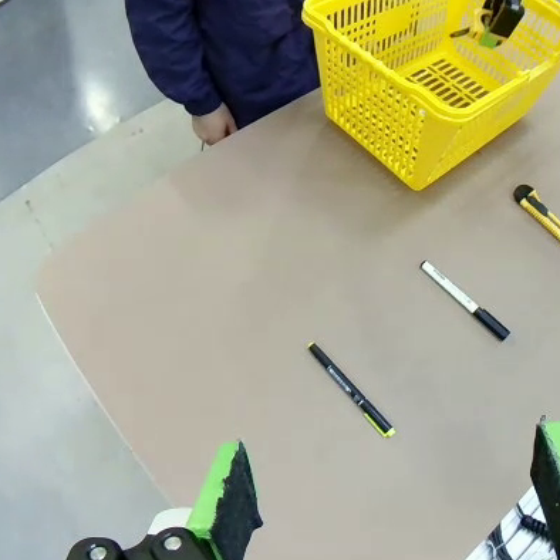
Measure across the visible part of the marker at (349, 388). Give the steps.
True size ≈ 13.2 cm
Edges: (311, 344), (390, 435)
Size in pixels = √((390 - 311)² + (435 - 344)²) = 121 px
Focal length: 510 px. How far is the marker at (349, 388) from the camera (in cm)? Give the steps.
Depth = focal length × true size / size in pixels = 510 × 13.2 / 121 = 55.6 cm
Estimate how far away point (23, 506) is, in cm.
114.1
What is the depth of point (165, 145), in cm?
178.3
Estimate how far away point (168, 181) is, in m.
0.645
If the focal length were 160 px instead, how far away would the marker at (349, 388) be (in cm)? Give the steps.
Depth = focal length × true size / size in pixels = 160 × 13.2 / 121 = 17.5 cm
